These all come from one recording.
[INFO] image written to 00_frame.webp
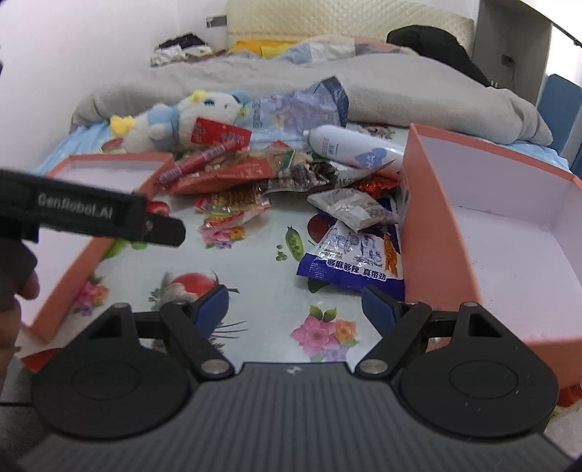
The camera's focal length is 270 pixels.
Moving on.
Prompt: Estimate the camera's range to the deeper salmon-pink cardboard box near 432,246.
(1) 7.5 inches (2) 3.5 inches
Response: 1

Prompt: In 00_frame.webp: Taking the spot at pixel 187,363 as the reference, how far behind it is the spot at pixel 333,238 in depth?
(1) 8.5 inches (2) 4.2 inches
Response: 1

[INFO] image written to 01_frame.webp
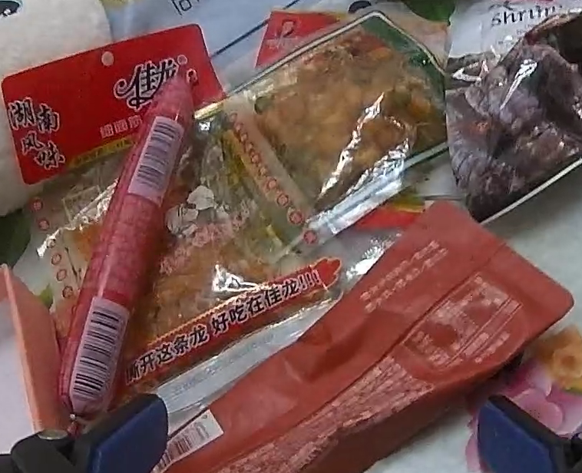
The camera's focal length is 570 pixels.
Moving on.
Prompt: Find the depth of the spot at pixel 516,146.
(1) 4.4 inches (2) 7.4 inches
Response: 2

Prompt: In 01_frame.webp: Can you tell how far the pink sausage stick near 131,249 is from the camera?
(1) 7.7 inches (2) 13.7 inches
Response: 1

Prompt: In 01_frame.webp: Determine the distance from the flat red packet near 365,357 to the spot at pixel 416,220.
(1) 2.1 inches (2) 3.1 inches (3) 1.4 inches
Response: 1

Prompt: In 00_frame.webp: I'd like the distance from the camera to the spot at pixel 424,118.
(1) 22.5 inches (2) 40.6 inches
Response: 1

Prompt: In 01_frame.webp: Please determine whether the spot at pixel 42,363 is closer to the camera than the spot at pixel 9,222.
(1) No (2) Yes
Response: 2

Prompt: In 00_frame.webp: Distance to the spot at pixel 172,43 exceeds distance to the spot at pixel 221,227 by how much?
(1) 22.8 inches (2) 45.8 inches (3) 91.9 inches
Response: 2

